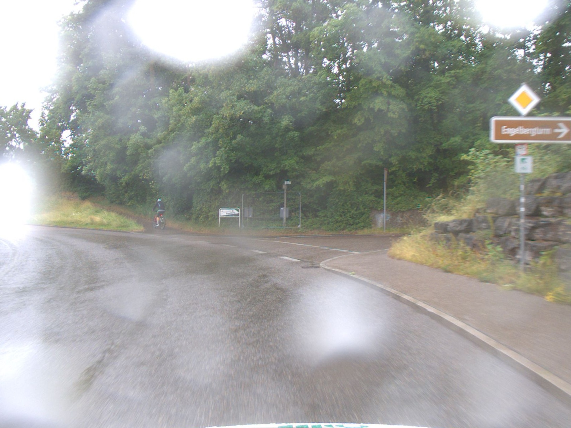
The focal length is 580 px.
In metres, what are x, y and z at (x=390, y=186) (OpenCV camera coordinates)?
(5.55, -1.37, 30.23)

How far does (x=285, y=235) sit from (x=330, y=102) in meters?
6.95

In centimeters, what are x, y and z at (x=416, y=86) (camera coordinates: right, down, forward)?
(709, -659, 3101)

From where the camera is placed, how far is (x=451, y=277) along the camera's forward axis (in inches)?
479

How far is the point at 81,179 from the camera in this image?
53295 mm

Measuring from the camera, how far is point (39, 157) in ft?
177

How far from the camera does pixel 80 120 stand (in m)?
44.4

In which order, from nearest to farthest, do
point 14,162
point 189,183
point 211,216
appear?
point 211,216 < point 189,183 < point 14,162

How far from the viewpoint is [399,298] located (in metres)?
9.91

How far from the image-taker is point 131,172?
42.2m

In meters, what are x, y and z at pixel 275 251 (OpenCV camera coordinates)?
(-0.33, 1.23, 19.78)

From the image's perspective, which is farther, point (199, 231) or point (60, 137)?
point (60, 137)

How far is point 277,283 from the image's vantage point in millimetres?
12064

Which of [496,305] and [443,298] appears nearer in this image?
[496,305]

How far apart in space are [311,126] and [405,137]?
5173mm

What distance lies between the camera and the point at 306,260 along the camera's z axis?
16.4 metres

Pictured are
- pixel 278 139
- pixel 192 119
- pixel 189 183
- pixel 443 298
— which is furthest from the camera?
pixel 189 183

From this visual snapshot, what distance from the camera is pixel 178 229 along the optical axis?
3399cm

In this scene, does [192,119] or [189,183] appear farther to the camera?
[189,183]

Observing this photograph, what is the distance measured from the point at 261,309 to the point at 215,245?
13200mm

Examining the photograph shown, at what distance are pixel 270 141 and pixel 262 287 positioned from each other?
1859 cm

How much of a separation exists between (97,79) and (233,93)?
2001 cm

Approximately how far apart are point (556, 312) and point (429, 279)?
12.0ft
